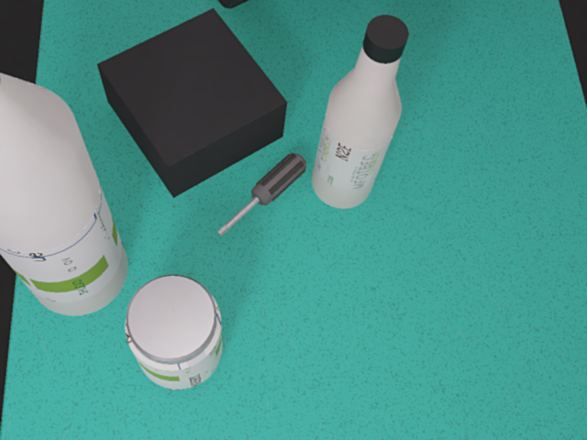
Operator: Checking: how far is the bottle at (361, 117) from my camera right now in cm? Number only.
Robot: 56.2
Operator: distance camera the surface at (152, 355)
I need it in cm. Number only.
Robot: 52.7
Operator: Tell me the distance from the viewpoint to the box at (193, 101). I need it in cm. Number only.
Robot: 66.1
